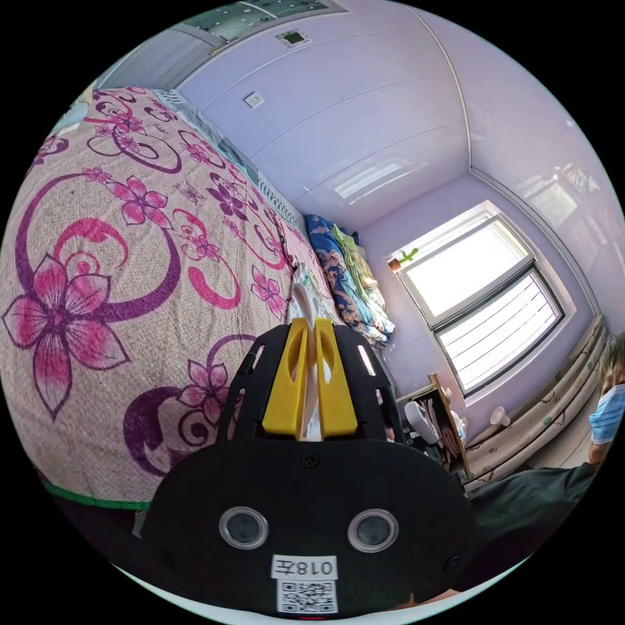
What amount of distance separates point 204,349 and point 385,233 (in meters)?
1.99

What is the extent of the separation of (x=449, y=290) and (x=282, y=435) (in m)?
1.76

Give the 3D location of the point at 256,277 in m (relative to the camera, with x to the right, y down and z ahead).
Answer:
(-0.129, -0.090, 0.392)

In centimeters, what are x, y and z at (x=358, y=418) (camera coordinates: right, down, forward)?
(1.7, 3.9, 6.4)

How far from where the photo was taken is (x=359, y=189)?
4.795 feet

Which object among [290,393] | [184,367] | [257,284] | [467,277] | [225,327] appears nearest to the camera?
[290,393]

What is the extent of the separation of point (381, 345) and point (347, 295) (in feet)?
1.91

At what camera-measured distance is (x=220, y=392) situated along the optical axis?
176 millimetres

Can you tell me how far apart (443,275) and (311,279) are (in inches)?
53.10

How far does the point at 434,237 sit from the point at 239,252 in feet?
6.35

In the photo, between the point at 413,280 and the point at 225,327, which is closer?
the point at 225,327

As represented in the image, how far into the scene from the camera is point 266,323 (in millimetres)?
328

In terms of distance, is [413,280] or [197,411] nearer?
[197,411]

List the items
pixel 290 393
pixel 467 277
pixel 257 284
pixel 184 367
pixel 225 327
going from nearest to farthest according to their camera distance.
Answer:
1. pixel 290 393
2. pixel 184 367
3. pixel 225 327
4. pixel 257 284
5. pixel 467 277

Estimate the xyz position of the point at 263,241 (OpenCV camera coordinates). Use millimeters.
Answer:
(-157, -237, 529)

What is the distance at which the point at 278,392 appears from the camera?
7.4 centimetres

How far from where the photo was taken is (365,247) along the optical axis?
5.857 feet

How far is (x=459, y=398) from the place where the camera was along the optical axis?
1006mm

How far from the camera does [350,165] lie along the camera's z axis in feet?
4.04

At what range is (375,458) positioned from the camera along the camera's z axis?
4.5 centimetres

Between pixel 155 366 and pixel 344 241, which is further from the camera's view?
pixel 344 241

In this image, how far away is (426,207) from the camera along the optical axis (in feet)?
5.07

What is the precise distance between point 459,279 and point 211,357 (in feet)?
5.99
